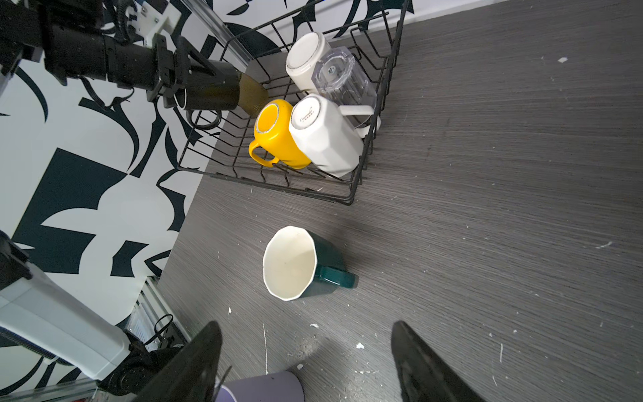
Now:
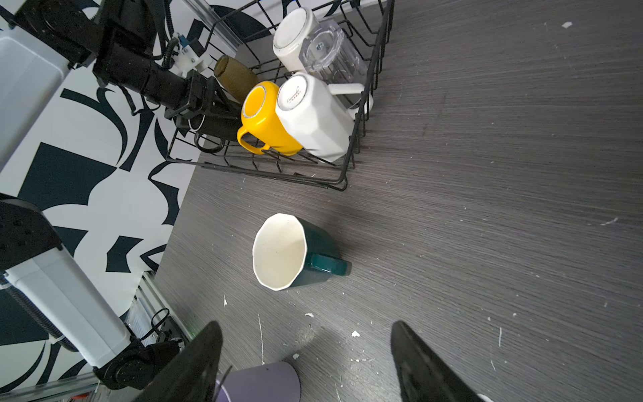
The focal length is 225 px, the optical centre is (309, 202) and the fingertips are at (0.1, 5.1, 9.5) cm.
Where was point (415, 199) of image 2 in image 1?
[419, 216]
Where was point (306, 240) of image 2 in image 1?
[316, 252]
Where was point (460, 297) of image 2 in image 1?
[462, 313]
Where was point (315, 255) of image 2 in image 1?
[324, 268]
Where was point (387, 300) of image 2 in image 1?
[391, 314]
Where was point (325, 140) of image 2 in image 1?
[335, 157]
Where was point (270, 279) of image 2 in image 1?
[280, 290]
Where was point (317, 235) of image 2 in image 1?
[325, 248]
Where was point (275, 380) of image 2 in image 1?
[279, 389]
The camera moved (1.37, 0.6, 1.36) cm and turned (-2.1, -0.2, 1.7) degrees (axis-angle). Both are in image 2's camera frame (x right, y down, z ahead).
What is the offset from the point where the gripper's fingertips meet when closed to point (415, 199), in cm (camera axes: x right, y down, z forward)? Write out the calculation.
Same point in image 1: (419, 216)
Lens distortion: small
Corrected for the turn = (419, 216) rotated by (2.1, 0.2, -1.7) degrees = (420, 204)
Shift in x = 420 - 415 = 5 px, too small to triangulate
Estimated depth ≈ 30.0 cm
Right of the camera = (x - centre x) × depth / focal length = (415 - 309) × 30.0 / 225 = 14.1 cm
Down from the camera = (y - centre y) × depth / focal length = (199 - 202) × 30.0 / 225 = -0.4 cm
Offset = (right, down, depth) - fingertips = (14.1, -0.4, 30.0) - (0.1, 5.1, 9.5) = (14.0, -5.5, 20.5) cm
Would the fingertips close on that exact spot? no
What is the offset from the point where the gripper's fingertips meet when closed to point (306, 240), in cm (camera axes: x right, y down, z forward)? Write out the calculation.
Same point in image 1: (316, 252)
Lens distortion: small, but non-square pixels can throw off triangulation
Estimated depth ≈ 24.9 cm
Right of the camera ≈ -0.3 cm
Down from the camera ≈ 3.9 cm
Offset = (right, down, depth) - fingertips = (-0.3, 3.9, 24.9) - (0.1, 5.1, 9.5) = (-0.4, -1.2, 15.4) cm
Would the fingertips close on that exact spot? no
